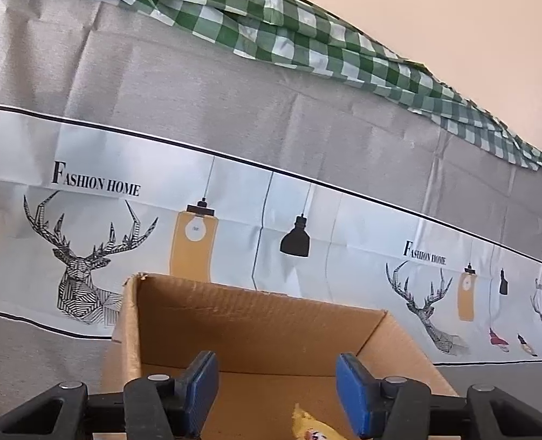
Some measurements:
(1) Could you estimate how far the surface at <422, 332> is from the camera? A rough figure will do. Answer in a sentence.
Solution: That's 26 inches.
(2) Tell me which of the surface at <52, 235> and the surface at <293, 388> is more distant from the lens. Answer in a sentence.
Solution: The surface at <52, 235> is further away.
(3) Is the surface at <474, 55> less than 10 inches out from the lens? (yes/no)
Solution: No
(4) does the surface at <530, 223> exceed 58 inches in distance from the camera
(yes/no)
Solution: No
